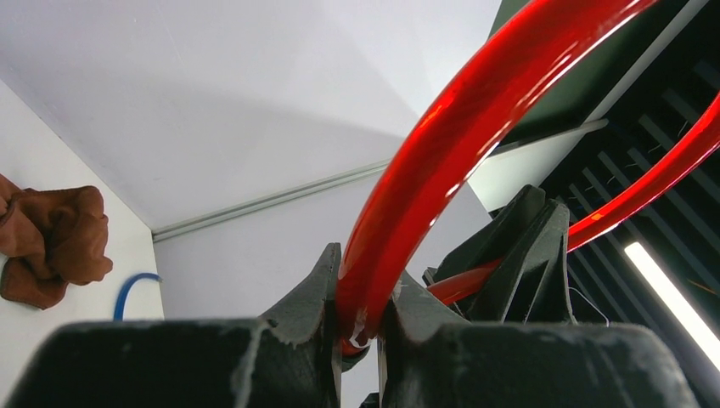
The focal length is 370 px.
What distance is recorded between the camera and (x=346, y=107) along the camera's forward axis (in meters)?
0.92

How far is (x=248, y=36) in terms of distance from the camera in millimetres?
659

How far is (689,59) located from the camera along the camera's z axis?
162.1 cm

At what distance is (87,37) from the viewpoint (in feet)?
1.82

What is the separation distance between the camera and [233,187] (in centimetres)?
99.1

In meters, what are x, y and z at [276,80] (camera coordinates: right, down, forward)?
(-0.187, -0.260, 0.762)

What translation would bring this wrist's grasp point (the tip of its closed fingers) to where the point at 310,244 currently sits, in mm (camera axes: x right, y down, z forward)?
(-156, 92, 893)

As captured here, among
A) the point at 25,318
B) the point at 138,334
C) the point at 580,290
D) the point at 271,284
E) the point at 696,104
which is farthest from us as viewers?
the point at 580,290

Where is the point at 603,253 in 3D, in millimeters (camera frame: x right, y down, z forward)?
(1420, 290, 2177)

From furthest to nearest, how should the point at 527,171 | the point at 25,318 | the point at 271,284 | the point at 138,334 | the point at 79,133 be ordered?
1. the point at 527,171
2. the point at 271,284
3. the point at 79,133
4. the point at 25,318
5. the point at 138,334

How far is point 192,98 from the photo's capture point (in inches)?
28.20

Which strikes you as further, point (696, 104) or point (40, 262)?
point (696, 104)

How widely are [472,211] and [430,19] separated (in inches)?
22.95

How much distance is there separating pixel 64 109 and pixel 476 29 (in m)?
0.86

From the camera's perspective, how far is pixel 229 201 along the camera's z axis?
103.0cm

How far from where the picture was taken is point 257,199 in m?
1.08

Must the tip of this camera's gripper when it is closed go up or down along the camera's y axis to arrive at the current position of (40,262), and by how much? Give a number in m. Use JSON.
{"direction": "down", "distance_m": 0.050}

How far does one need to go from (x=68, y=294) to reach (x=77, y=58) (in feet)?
1.19

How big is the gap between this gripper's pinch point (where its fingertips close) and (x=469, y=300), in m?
0.10

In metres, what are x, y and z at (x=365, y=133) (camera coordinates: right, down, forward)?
(-0.001, -0.200, 1.032)

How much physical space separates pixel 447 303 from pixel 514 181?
2073 millimetres

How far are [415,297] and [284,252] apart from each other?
96.7cm

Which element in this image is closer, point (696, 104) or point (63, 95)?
point (63, 95)

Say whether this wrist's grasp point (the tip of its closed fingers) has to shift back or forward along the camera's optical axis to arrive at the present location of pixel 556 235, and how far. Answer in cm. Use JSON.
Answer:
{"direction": "forward", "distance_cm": 4.3}

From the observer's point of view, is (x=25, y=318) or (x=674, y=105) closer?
(x=25, y=318)

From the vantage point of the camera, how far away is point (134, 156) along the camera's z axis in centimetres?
77.1

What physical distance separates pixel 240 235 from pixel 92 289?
0.47 metres
